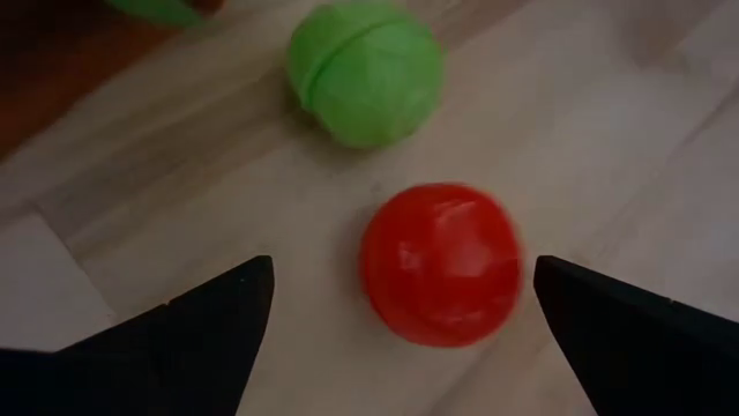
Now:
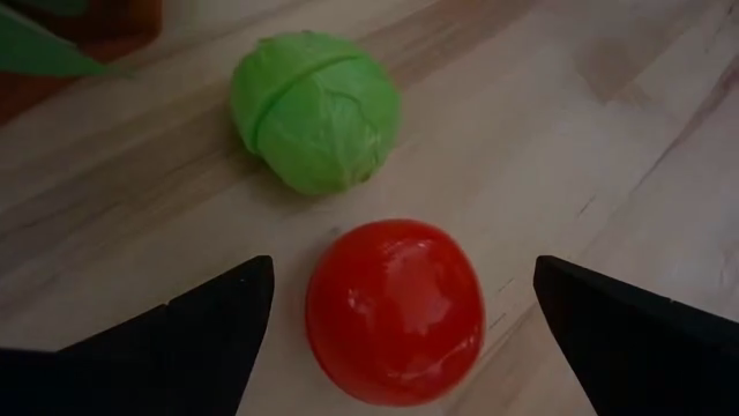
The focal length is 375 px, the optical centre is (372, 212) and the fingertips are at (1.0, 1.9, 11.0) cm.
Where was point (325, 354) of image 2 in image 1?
[377, 296]
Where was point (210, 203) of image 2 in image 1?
[268, 159]
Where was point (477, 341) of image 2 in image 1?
[513, 294]
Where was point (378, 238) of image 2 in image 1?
[425, 199]
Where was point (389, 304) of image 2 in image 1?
[436, 255]
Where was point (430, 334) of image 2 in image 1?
[471, 285]
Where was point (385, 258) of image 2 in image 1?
[431, 213]
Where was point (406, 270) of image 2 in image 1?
[452, 226]
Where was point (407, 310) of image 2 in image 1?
[451, 262]
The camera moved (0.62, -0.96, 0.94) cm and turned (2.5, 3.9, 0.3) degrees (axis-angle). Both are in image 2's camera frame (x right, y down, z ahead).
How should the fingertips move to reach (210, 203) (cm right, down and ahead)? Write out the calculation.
Same point in image 1: (268, 159)
Lens distortion: small
With the camera's turn undone = (268, 159) rotated by (-2.5, -3.9, -0.3) degrees = (240, 175)
Parallax in x = 240 - 210 = 30 px
Pixels from centre = 240 - 372 = -132 px
Depth = (focal length * move right - pixels from centre * move ahead) / parallax = (375 * 0.62 - (-132) * 0.94) / 30 = (232.5 - (-124.08)) / 30 = 356.58 / 30 = 11.9 cm
Right of the camera = (x - centre x) * depth / focal length = (210 - 372) * 11.9 / 375 = -5.1 cm
Down from the camera = (y - centre y) * depth / focal length = (203 - 212) * 11.9 / 375 = -0.3 cm
Offset = (right, down, depth) - fingertips = (-5.1, -0.3, 11.9) - (1.0, 1.9, 11.0) = (-6.1, -2.2, 0.9) cm
Between the fingers? no
